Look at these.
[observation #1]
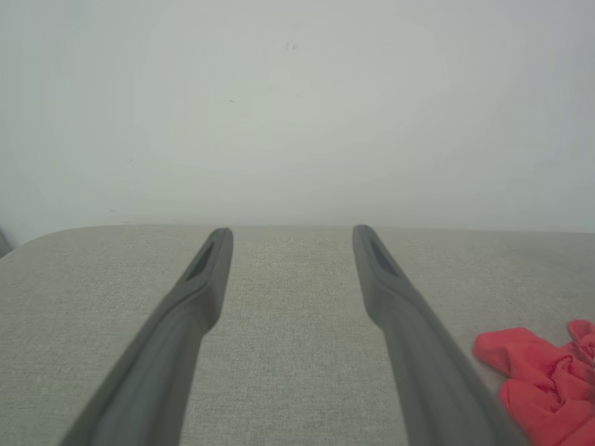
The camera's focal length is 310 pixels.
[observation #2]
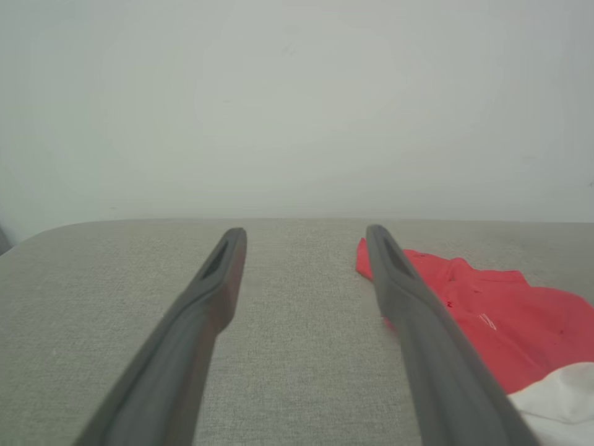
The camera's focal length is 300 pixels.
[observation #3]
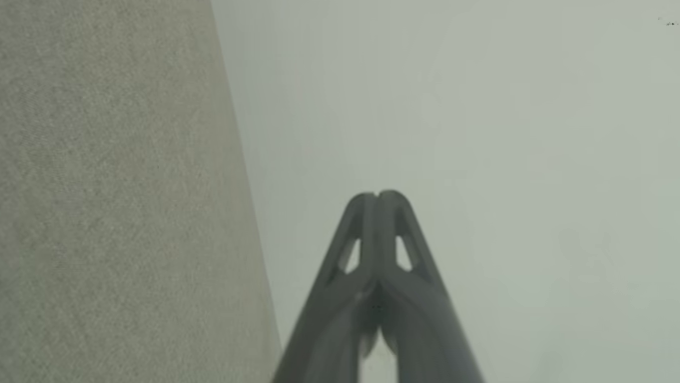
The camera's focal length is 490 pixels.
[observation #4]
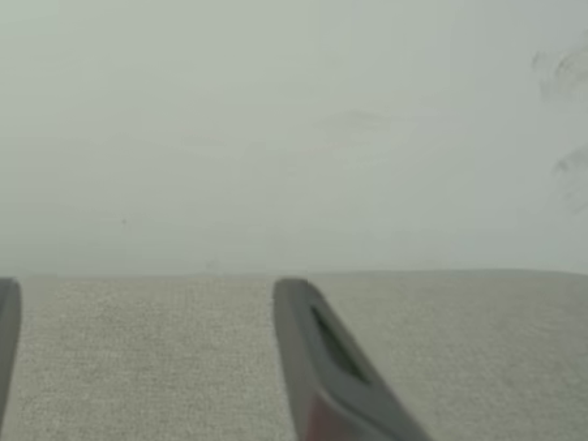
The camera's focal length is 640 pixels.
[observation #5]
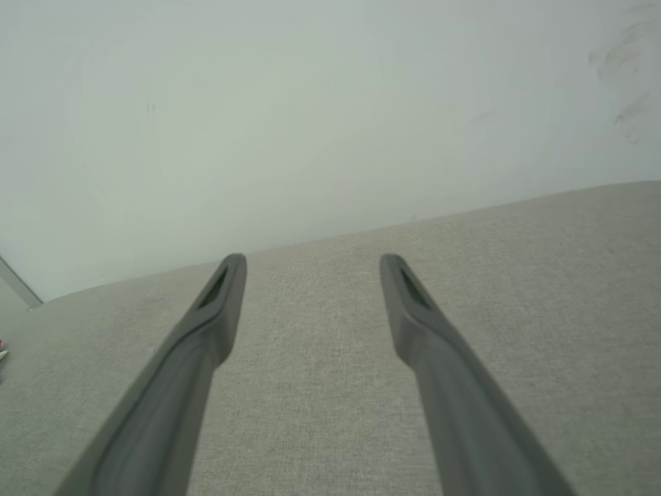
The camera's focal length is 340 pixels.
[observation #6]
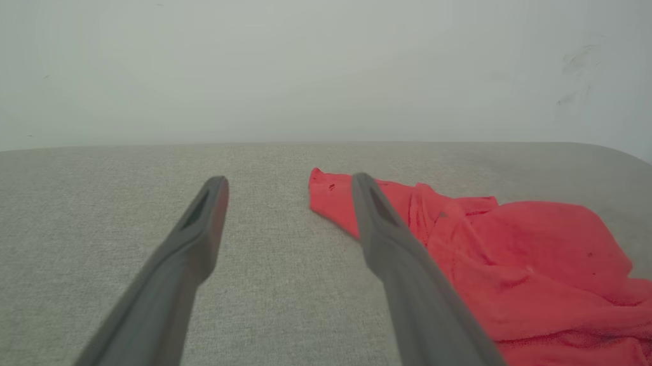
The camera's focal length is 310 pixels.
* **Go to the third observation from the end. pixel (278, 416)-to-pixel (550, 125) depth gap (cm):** 32.5
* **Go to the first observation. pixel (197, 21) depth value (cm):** 48.3
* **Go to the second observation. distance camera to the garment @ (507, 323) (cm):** 24.0
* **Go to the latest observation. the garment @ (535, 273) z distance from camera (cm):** 22.6
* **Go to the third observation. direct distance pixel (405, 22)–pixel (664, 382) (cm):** 81.9
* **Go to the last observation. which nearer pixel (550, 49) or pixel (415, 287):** pixel (415, 287)
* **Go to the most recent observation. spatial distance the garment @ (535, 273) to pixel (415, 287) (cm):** 20.6
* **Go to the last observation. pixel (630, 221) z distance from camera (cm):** 36.0
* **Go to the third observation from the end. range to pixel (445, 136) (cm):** 65.8
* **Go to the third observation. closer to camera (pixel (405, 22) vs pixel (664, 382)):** pixel (405, 22)
